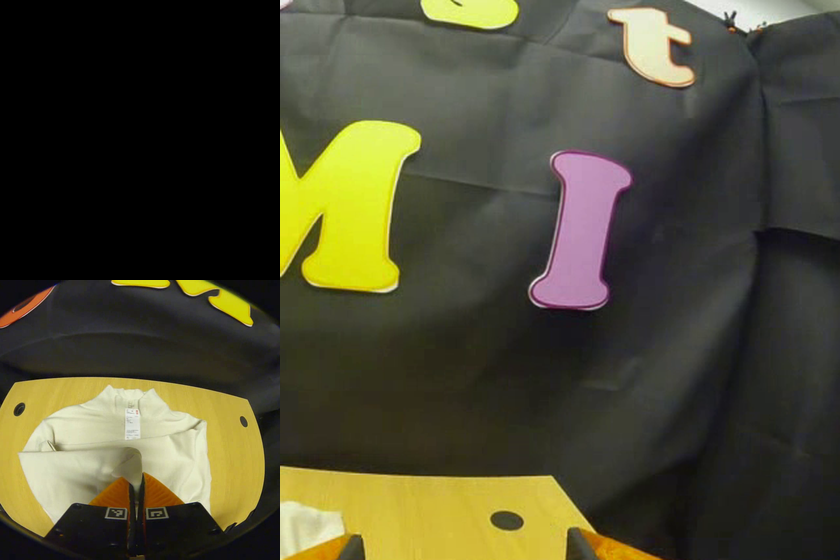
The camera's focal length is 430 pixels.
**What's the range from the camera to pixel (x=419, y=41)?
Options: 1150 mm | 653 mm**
653 mm

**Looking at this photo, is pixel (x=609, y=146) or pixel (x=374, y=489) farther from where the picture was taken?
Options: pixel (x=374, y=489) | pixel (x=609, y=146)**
pixel (x=609, y=146)

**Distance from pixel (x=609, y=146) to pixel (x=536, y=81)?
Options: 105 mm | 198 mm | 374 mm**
198 mm

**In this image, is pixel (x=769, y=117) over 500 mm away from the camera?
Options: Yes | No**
Yes

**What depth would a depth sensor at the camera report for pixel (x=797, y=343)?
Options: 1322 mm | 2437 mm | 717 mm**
717 mm

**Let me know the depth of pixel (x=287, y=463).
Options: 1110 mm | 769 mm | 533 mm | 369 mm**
533 mm

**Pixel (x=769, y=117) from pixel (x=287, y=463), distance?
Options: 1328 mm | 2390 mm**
1328 mm

